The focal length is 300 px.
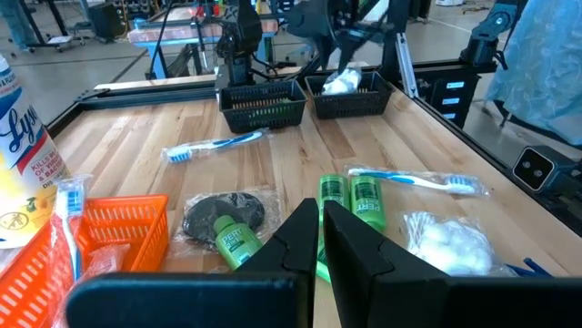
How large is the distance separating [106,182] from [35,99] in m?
3.479

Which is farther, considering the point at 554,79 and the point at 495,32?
the point at 554,79

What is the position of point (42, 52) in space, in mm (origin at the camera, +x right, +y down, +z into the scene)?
(-3934, -1784, 4572)

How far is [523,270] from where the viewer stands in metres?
0.271

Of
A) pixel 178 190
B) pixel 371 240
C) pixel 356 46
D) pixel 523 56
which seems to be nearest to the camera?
pixel 371 240

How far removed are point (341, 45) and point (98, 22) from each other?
5.378 metres

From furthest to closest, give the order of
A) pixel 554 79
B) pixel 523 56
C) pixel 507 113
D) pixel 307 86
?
pixel 507 113, pixel 523 56, pixel 554 79, pixel 307 86

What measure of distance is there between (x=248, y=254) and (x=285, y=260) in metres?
0.238

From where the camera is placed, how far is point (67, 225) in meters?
0.287

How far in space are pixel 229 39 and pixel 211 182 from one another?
1.137 ft

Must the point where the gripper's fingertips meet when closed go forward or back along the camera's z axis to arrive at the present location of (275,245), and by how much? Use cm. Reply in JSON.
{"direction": "back", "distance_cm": 3.9}

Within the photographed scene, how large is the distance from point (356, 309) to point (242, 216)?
289 millimetres

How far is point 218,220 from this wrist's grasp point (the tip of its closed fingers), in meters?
0.238

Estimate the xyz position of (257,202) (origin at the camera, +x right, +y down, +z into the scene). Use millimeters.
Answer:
(-44, 46, 370)

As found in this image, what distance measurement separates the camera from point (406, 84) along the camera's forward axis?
25.71 inches

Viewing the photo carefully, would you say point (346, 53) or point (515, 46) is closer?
point (346, 53)

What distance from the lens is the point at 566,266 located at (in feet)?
0.935

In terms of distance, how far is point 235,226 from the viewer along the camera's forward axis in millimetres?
315

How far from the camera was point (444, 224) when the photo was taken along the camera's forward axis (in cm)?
30.5

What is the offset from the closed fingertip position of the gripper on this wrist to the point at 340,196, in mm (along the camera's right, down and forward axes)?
(47, 17, 245)

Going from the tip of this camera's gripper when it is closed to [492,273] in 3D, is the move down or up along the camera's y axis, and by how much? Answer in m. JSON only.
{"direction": "down", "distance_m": 0.076}

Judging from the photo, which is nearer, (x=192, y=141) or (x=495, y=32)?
(x=192, y=141)

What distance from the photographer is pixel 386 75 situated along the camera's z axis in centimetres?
70.9

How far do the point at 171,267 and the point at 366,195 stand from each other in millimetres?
230

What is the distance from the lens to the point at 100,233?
0.329 m

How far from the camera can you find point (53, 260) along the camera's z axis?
0.271 metres

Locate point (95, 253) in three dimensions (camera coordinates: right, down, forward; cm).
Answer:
(-20.7, 9.2, 30.6)
